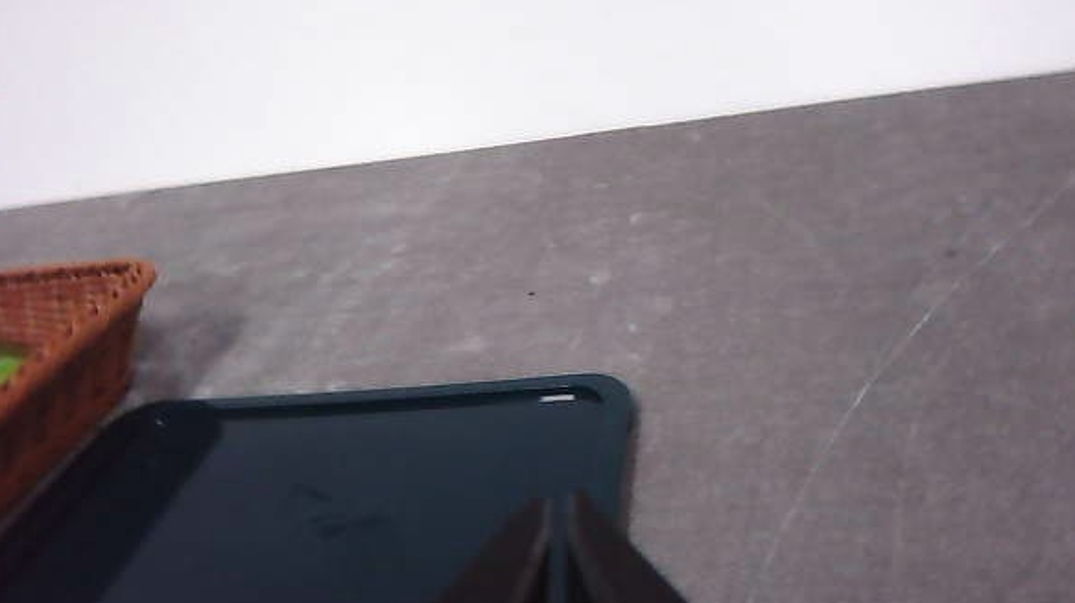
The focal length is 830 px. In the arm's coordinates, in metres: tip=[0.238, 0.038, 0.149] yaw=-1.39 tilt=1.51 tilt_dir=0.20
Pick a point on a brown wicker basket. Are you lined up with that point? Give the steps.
Brown wicker basket: pixel (32, 436)
Going straight down, the gripper lands: below the image
Error right in the image ≈ -0.265 m
Error up in the image ≈ 0.225 m
Image right, in the arm's axes = (cos(yaw), sin(yaw)) = (cos(-1.39), sin(-1.39)) = (0.180, -0.984)
Image up, in the arm's axes = (-sin(yaw), cos(yaw)) = (0.984, 0.180)
Move = error right × image right + error up × image up = -0.265 × (0.180, -0.984) + 0.225 × (0.984, 0.180) = (0.174, 0.301) m
Goal = tip + move = (0.238, 0.038) + (0.174, 0.301) = (0.412, 0.339) m
Distance to move = √(0.174² + 0.301²) = 0.348 m
Lined up (within 0.02 m)? 0.348 ≥ 0.02, so no
